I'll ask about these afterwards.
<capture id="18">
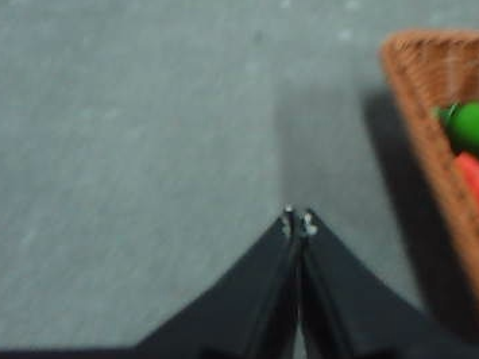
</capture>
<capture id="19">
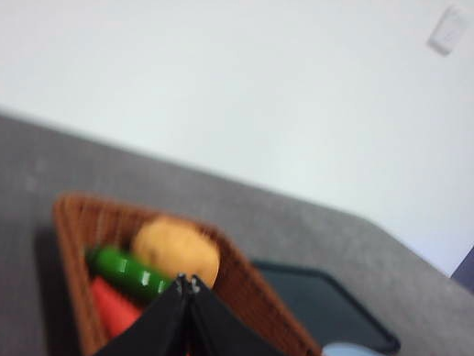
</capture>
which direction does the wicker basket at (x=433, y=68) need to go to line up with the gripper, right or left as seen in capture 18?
Left.
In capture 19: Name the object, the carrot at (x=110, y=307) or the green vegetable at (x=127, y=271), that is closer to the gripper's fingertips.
The carrot.
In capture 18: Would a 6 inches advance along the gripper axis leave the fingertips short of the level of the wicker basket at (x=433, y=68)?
Yep.
